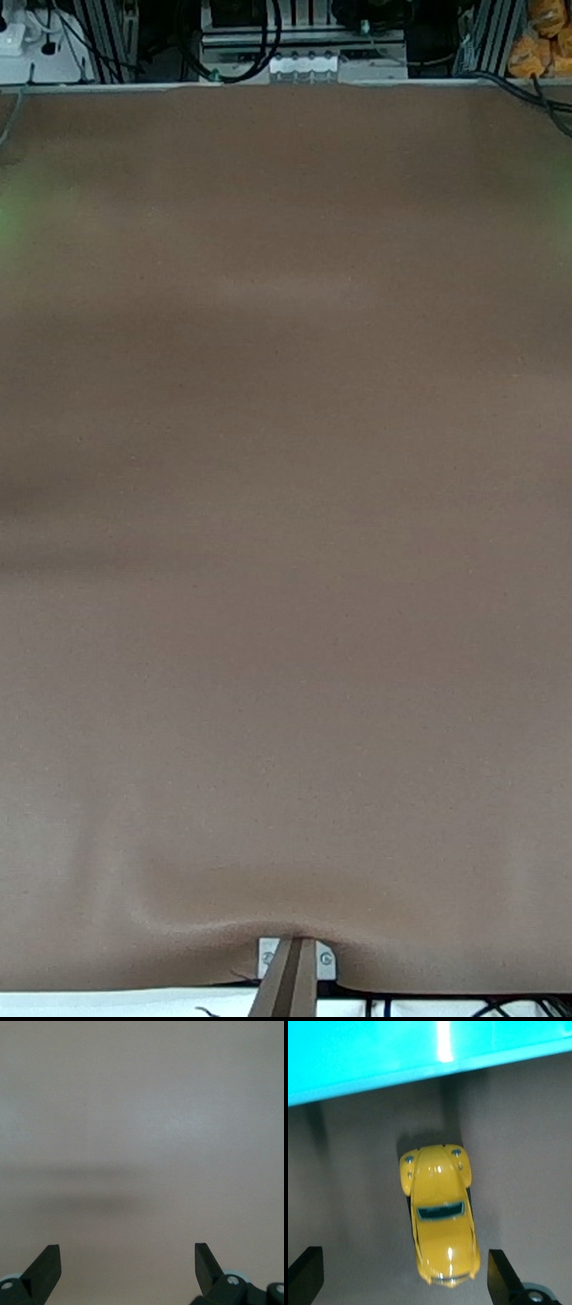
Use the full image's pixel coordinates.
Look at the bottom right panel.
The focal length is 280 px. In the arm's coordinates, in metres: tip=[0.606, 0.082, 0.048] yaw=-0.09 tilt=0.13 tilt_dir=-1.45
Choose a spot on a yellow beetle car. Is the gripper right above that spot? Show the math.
Yellow beetle car: at (439, 1214)
Where the gripper would land: (408, 1224)
Offset right in the image ≈ 0.021 m
Offset up in the image ≈ 0.022 m
Image right, in the arm's axes = (cos(yaw), sin(yaw)) = (cos(-0.09), sin(-0.09)) = (0.996, -0.090)
Image up, in the arm's axes = (-sin(yaw), cos(yaw)) = (0.090, 0.996)
Move = offset right · image right + offset up · image up = 0.021 · (0.996, -0.090) + 0.022 · (0.090, 0.996) = (0.023, 0.020) m
Target = tip + move = (0.606, 0.082) + (0.023, 0.020) = (0.629, 0.102) m
Distance to move = √(0.023² + 0.020²) = 0.030 m
Lined up (within 0.02 m)? 0.030 ≥ 0.02, so no
